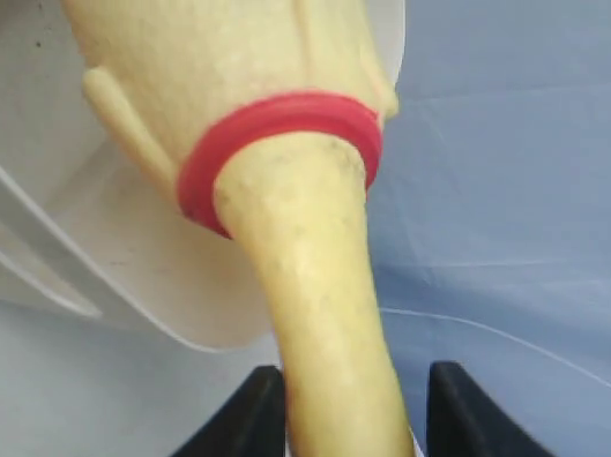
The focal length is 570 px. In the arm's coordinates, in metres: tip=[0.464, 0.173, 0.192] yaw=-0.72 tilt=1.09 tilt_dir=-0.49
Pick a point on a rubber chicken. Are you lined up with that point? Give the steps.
Rubber chicken: at (251, 106)
Going straight down, the gripper lands: left of the image
Error right in the image ≈ -0.007 m, after correcting for the viewing angle (in raw pixels, the point is right of the landing spot)
Error up in the image ≈ 0.061 m
Image right, in the arm's axes = (cos(yaw), sin(yaw)) = (cos(-0.72), sin(-0.72)) = (0.752, -0.659)
Image up, in the arm's axes = (-sin(yaw), cos(yaw)) = (0.659, 0.752)
Move = error right · image right + error up · image up = -0.007 · (0.752, -0.659) + 0.061 · (0.659, 0.752) = (0.035, 0.050) m
Goal = tip + move = (0.464, 0.173) + (0.035, 0.050) = (0.499, 0.223) m
Length of the move = √(0.035² + 0.050²) = 0.061 m
Lined up (within 0.02 m)? 0.061 ≥ 0.02, so no
